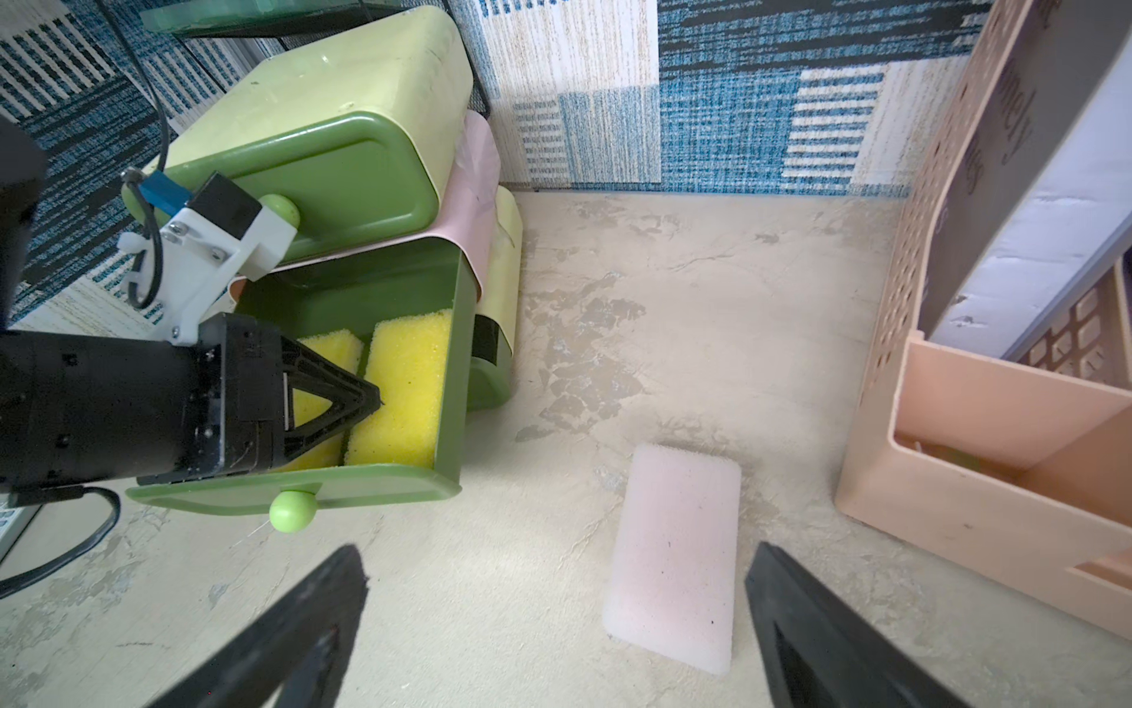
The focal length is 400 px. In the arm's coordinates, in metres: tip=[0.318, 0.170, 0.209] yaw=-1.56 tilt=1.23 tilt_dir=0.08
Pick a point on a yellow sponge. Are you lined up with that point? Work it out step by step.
Yellow sponge: at (395, 436)
Where the gripper would land if lowered vertically: (628, 684)
Gap right in the image ≈ -0.133 m
Gap up in the image ≈ 0.114 m
Image right, in the arm's axes = (cos(yaw), sin(yaw)) = (cos(-1.56), sin(-1.56)) = (0.011, -1.000)
Image up, in the arm's axes = (-sin(yaw), cos(yaw)) = (1.000, 0.011)
Move = gap right × image right + gap up × image up = -0.133 × (0.011, -1.000) + 0.114 × (1.000, 0.011) = (0.113, 0.134) m
Goal = tip + move = (0.318, 0.170) + (0.113, 0.134) = (0.431, 0.304) m
Distance to move = √(0.113² + 0.134²) = 0.175 m
Lined up (within 0.02 m)? 0.175 ≥ 0.02, so no
